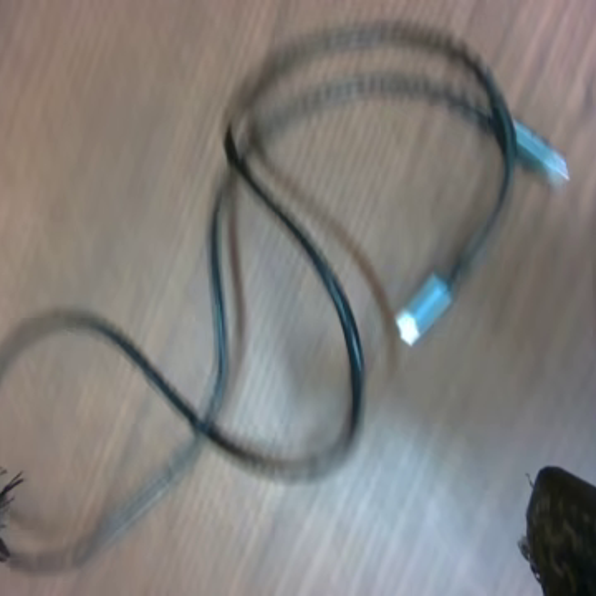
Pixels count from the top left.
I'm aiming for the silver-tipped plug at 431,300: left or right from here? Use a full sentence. Compared with the jaws, the silver-tipped plug at 431,300 is off to the right.
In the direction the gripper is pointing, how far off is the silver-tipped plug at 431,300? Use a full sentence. In the pointing direction, the distance still to close between the jaws and the silver-tipped plug at 431,300 is 14.1 centimeters.
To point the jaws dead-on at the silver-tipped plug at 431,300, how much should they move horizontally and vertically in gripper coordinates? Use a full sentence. Aligning the claw with the silver-tipped plug at 431,300 in the tool frame takes 7.0 centimeters to the right and 2.8 centimeters down.
